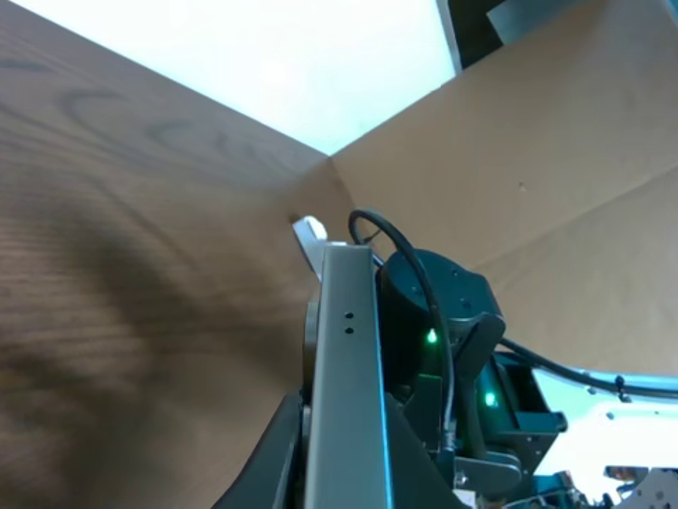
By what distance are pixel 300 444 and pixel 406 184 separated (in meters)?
1.05

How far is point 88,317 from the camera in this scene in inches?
12.67

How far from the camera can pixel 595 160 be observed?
94.3cm

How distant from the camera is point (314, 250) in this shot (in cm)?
72.0

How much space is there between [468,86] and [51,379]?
3.354 ft

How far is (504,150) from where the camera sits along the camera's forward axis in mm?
1014

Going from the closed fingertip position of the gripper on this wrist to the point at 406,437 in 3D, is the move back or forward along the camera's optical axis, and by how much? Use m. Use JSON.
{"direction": "back", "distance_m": 0.023}

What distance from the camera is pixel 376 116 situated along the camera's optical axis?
3.573ft

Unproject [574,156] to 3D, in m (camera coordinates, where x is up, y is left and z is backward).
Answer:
(0.210, -0.502, -0.960)

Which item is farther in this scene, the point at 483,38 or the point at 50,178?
the point at 483,38

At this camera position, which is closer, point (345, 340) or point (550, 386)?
point (345, 340)

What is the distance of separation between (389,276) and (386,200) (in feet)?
2.98

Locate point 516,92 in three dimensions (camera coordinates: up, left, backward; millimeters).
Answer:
(362, -397, -1012)

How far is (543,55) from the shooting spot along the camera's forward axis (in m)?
0.99

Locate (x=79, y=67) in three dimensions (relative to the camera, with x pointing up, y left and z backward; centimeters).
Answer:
(18.1, 25.0, -44.9)

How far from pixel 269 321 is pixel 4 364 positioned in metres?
0.29

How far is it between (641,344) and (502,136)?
0.52m

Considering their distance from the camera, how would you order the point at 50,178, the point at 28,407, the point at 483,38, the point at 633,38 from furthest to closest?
1. the point at 483,38
2. the point at 633,38
3. the point at 50,178
4. the point at 28,407

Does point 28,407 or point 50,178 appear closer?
point 28,407

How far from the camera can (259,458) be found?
0.221ft

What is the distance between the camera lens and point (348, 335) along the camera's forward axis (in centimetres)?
9.1

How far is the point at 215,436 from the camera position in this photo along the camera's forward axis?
0.37 metres

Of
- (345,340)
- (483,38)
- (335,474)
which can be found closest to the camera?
(335,474)

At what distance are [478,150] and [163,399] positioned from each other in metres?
0.90

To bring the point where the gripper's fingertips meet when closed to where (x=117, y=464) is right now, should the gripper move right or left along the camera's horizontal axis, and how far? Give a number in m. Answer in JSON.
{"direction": "left", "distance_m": 0.140}

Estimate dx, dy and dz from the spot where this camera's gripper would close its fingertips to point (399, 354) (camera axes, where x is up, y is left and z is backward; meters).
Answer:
(-0.015, -0.027, -0.129)

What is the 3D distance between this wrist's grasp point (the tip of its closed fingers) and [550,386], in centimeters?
22.6
